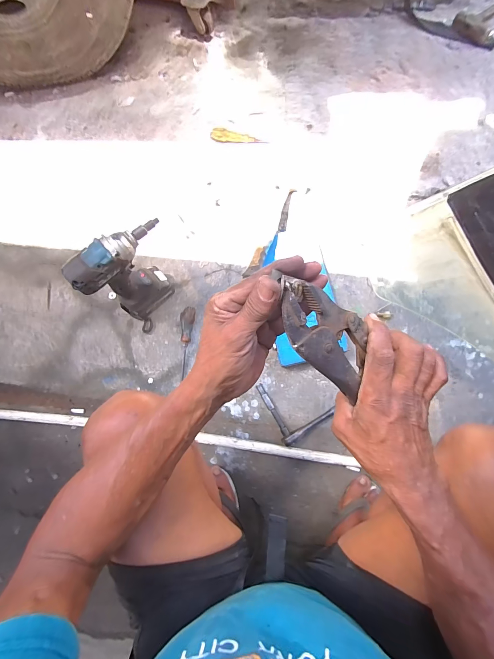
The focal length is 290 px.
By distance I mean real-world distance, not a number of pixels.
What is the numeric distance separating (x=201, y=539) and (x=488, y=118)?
1131 mm

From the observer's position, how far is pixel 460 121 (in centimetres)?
74.6

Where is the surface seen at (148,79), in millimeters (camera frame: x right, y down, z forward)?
(-277, -703, 806)

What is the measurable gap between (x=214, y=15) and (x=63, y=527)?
1223mm

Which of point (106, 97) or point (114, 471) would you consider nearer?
point (114, 471)

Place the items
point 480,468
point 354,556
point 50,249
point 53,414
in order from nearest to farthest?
1. point 480,468
2. point 354,556
3. point 53,414
4. point 50,249

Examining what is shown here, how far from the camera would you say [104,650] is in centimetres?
55.7

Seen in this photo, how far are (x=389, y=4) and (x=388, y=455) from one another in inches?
47.11

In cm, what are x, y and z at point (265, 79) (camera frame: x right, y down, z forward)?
(5.1, -69.3, 79.5)

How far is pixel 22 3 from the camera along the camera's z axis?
0.625 metres

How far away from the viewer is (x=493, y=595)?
0.811ft

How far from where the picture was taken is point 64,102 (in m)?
0.803

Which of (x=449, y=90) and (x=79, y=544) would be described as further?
(x=449, y=90)

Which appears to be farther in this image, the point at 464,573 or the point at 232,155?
the point at 232,155

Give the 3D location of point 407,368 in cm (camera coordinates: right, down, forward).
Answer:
(14.8, 3.6, 26.4)

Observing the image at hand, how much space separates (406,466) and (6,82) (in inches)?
48.65

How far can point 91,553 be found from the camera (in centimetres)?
27.3

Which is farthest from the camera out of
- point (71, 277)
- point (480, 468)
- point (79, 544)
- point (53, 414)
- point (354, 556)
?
point (53, 414)

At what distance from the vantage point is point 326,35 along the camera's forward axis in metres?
0.812

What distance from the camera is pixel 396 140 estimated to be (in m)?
0.742

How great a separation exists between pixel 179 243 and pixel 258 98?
471 mm

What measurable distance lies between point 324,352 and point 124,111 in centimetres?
91.7

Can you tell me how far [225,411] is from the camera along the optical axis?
65.3 centimetres
